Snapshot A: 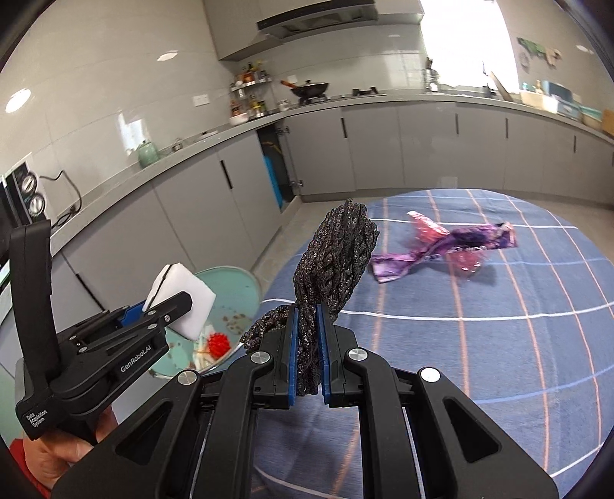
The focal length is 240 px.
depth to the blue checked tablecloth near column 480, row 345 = 17.2 cm.
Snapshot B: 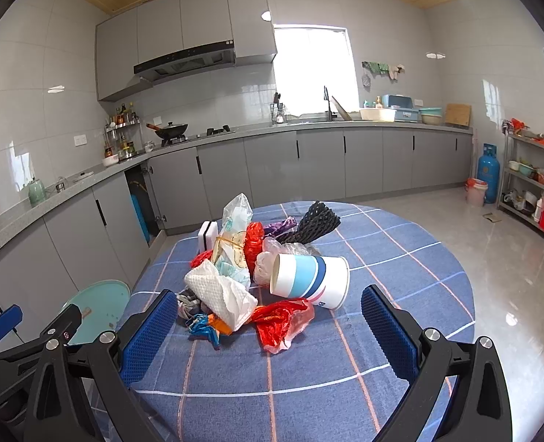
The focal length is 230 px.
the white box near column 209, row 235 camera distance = 40.5 cm.
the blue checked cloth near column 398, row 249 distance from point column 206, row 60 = 223.6 cm.
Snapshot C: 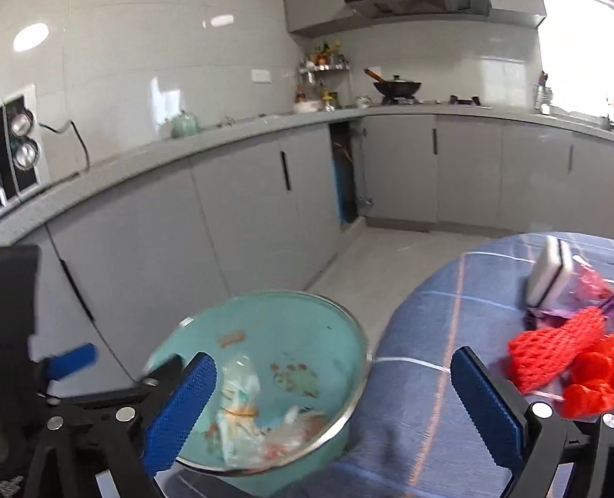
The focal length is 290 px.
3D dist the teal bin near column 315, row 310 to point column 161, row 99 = 128.8 cm.
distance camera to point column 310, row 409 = 38.0 cm.
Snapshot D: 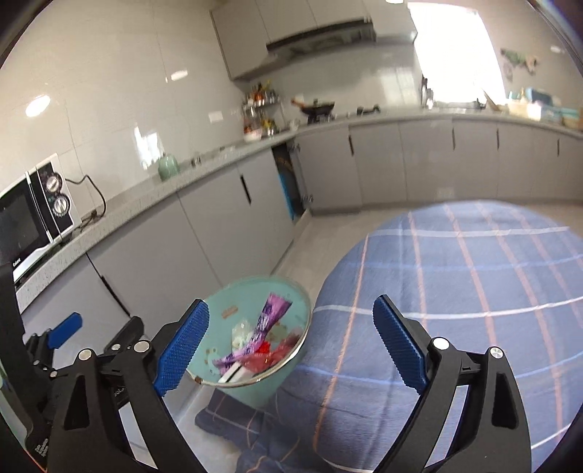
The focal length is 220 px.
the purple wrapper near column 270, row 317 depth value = 37.6 cm.
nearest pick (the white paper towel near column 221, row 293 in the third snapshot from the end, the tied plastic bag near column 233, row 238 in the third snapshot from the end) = The white paper towel.
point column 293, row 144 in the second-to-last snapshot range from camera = 105.2 cm.
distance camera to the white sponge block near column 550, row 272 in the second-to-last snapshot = 18.7 cm.
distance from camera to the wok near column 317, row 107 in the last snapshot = 162.6 cm.
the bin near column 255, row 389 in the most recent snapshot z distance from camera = 24.1 cm.
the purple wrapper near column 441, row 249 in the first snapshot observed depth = 26.0 cm.
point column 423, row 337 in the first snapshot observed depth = 20.3 cm.
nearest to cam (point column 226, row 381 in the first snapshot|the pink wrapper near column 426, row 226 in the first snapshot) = Point column 226, row 381 in the first snapshot.
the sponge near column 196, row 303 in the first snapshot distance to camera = 19.7 cm.
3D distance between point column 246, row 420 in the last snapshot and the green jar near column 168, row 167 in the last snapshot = 129.9 cm.
